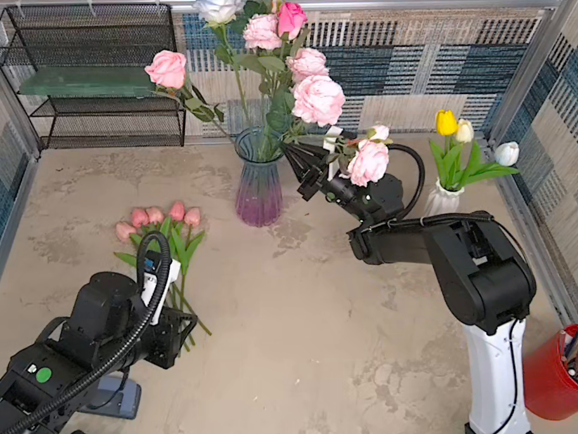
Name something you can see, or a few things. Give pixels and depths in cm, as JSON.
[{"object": "cream white tulip", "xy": [464, 132], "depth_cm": 83.2}, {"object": "white tulip bud", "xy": [507, 153], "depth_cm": 78.4}, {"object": "yellow tulip", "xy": [446, 124], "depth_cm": 83.3}, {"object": "green mat on shelf", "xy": [45, 81], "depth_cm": 100.3}, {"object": "black wire shelf rack", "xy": [81, 71], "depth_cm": 108.4}]
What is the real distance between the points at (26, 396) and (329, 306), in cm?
60.2
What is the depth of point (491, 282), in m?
0.58
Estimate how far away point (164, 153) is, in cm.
121.9
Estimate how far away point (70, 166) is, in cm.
118.6
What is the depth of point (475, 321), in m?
0.58
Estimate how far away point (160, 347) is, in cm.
64.2
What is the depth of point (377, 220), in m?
0.79
